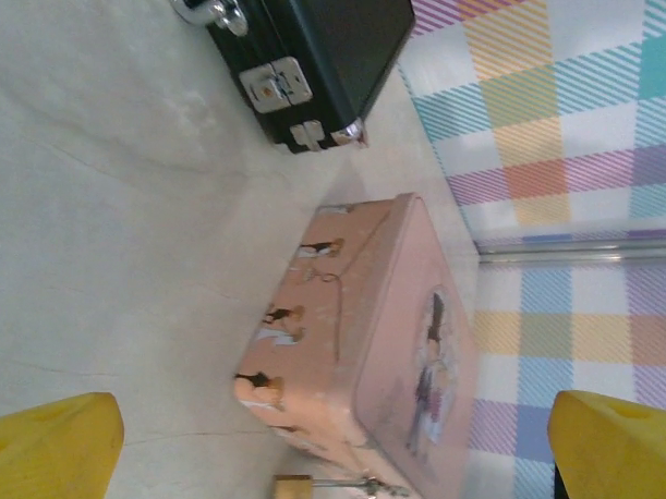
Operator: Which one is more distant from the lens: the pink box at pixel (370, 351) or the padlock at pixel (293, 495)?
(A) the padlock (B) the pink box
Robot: (A)
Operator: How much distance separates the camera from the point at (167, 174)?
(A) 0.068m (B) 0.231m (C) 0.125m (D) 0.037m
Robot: (B)
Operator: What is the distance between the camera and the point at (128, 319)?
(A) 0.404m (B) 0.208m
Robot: (B)
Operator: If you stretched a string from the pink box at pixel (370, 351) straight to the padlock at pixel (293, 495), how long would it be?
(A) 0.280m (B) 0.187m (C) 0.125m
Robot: (C)
